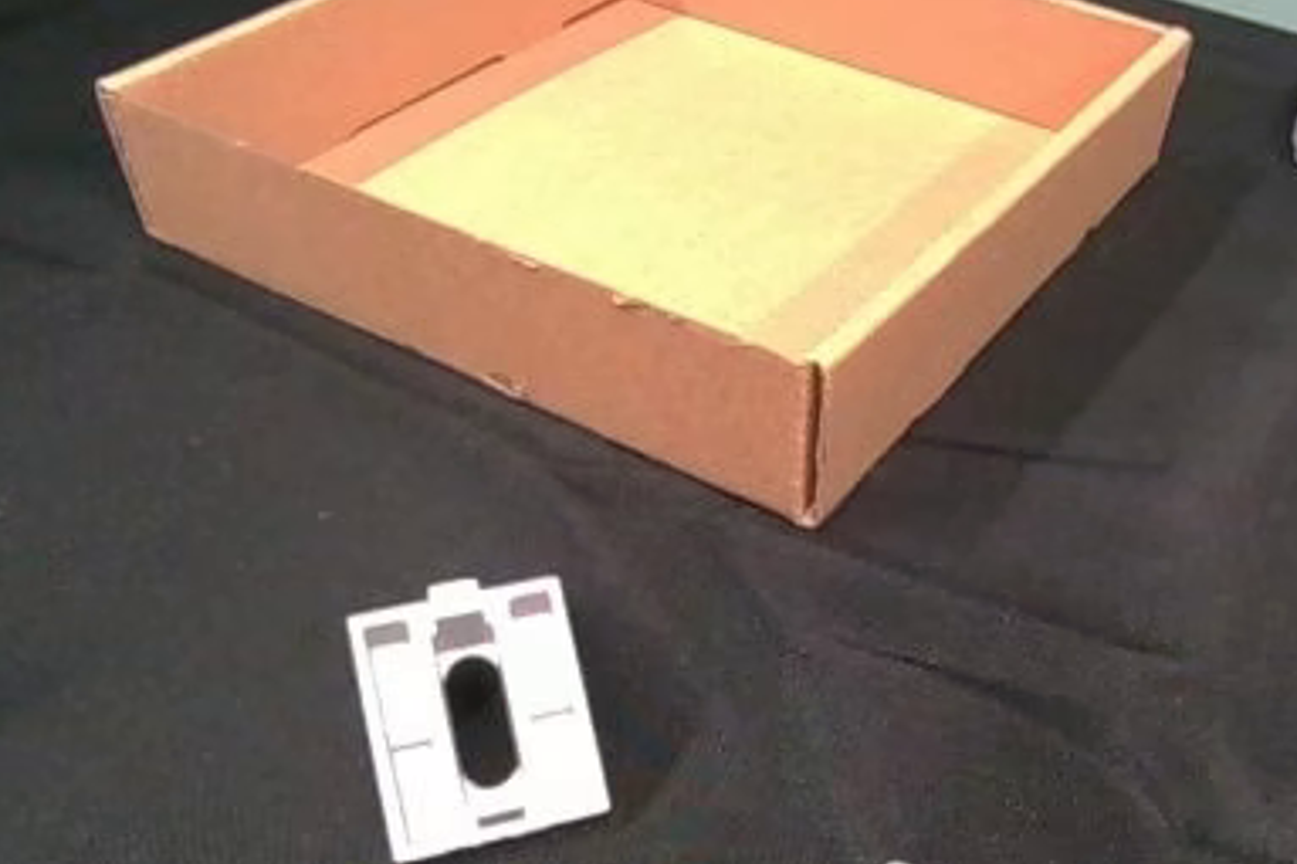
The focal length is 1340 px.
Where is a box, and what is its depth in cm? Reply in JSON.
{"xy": [692, 171], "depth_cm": 37.5}
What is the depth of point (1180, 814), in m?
0.229
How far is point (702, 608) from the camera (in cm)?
25.6
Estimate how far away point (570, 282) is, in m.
0.265
